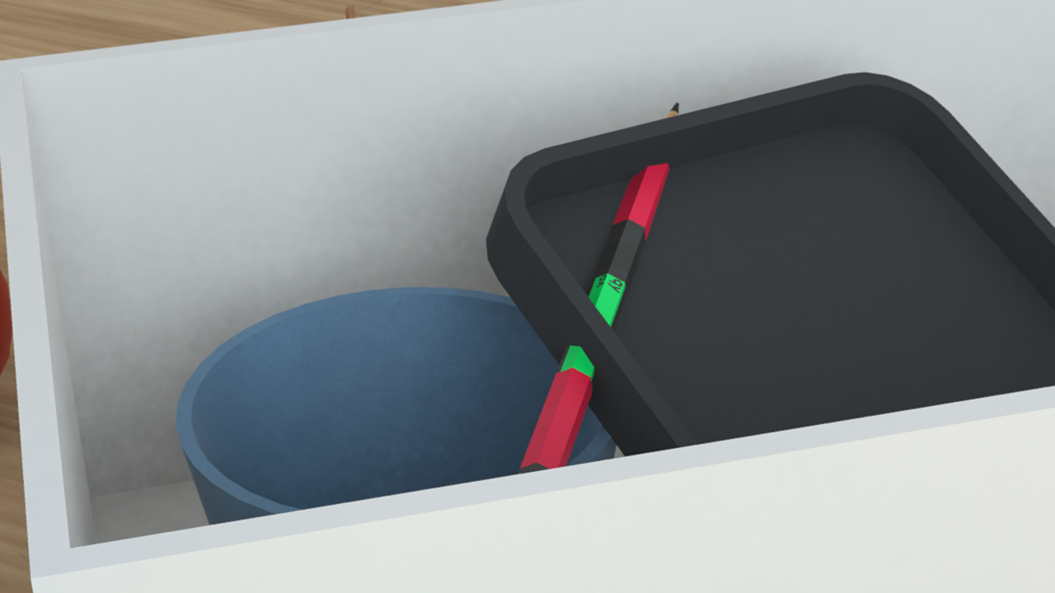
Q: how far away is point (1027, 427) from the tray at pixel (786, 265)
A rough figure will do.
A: 5 inches.
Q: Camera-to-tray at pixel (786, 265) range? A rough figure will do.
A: 18 inches.
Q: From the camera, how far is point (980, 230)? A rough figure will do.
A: 19 inches.
